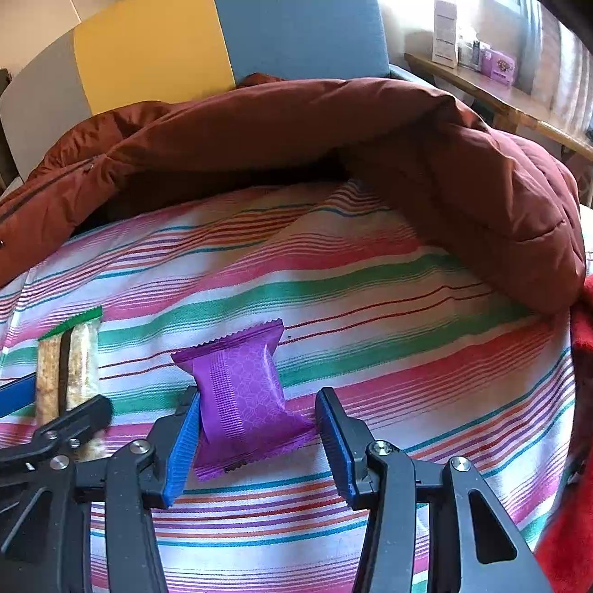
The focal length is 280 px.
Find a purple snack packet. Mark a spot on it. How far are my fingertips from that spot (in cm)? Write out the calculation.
Where the fingertips would meet: at (261, 397), depth ≈ 12.9 cm
Purple snack packet: at (249, 425), depth ≈ 10.2 cm
Ahead = object depth − fingertip depth = 10.2 − 12.9 = -2.7 cm
Right of the fingertips ≈ -0.5 cm
Down from the fingertips ≈ 0.4 cm
Total distance = √(ahead² + right² + down²) = √((-2.7)² + (-0.5)² + 0.4²) = 2.8 cm
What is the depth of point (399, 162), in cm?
12.5
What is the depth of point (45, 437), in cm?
9.0
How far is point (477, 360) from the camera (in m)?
0.12
